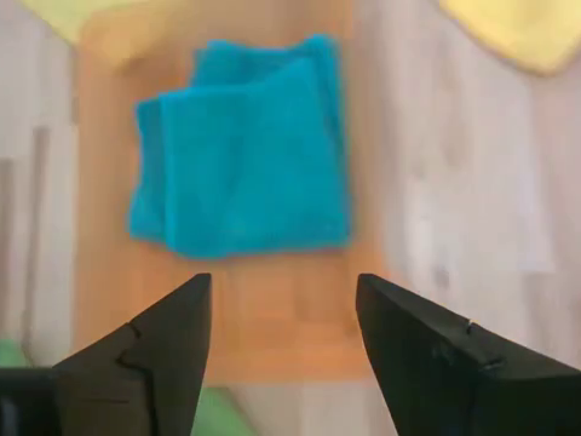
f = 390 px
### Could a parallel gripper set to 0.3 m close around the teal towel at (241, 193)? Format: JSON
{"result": true}

